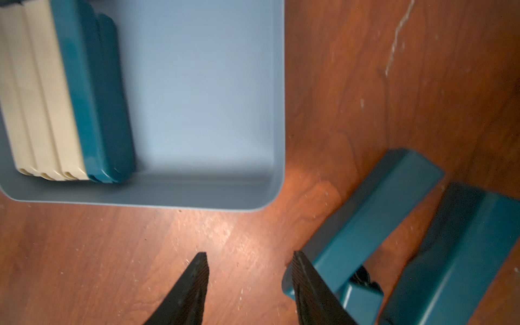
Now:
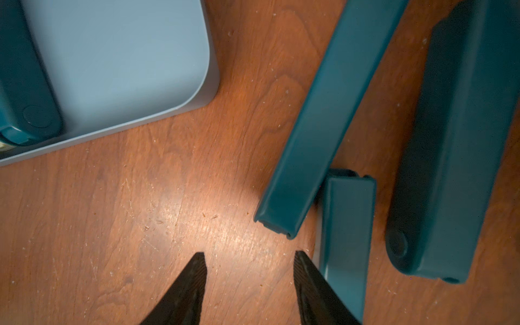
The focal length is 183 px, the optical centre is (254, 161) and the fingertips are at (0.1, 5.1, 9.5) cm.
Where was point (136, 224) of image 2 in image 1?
[178, 257]
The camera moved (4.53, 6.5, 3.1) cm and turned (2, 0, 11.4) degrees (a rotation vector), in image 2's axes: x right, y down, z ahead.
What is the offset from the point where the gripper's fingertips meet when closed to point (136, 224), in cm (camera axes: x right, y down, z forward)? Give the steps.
Same point in image 1: (178, 257)
Lens distortion: small
Without the rotation = (178, 257) rotated by (-2, 0, -11.4) degrees = (198, 279)
Shift in x = 198 − 136 = 62 px
Pixels from centre = 198 − 254 = -56 px
Depth = (focal length × move right − pixels from centre × move ahead) ÷ shift = (183 × 4.53 − (-56) × 3.1) ÷ 62 = (828.99 − (-173.6)) ÷ 62 = 1002.59 ÷ 62 = 16.2 cm
Right of the camera ≈ -10.5 cm
Down from the camera ≈ 5.2 cm
Offset = (right, down, depth) − fingertips = (-10.5, 5.2, 16.2) − (0.1, 5.1, 9.5) = (-10.6, 0.1, 6.7) cm
If I closed now, would that point be between the fingertips? no
